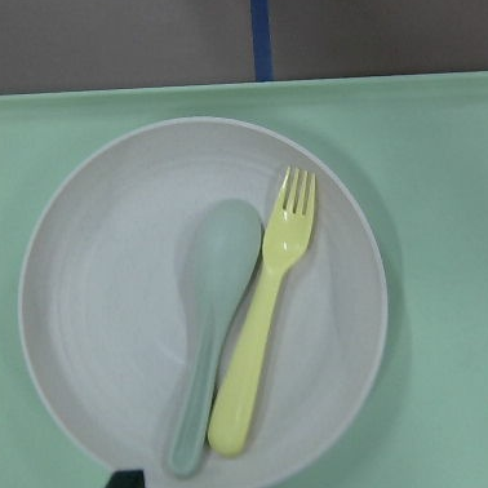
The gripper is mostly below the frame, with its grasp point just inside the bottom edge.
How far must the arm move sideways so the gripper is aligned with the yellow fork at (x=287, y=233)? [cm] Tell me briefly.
Roughly 1.0 centimeters to the left for the yellow fork.
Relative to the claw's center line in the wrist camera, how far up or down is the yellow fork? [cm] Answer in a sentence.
Go 5.7 centimeters up.
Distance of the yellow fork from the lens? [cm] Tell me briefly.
Around 33.4 centimeters.
